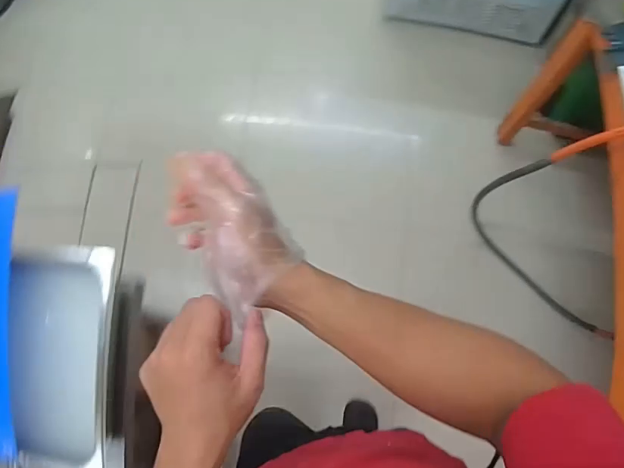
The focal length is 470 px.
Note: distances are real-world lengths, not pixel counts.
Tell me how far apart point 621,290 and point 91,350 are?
35.36 inches

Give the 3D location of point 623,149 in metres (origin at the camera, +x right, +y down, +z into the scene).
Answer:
(0.602, -0.192, 0.769)

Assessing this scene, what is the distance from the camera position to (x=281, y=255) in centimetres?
37.7

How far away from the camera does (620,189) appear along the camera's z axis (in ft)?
2.544

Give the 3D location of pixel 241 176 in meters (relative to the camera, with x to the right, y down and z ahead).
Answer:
(-0.062, -0.051, 0.410)

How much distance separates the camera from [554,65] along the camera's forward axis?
1140 mm

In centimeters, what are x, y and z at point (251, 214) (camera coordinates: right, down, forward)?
(-4.8, -1.5, 36.9)

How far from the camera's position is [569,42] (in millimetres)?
1074

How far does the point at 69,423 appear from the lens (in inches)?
22.23

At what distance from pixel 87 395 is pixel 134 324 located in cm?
16.0

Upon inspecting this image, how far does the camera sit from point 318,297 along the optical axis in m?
0.380

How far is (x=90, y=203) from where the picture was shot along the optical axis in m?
1.584

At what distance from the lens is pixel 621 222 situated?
76.5cm

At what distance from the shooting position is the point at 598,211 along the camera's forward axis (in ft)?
5.496
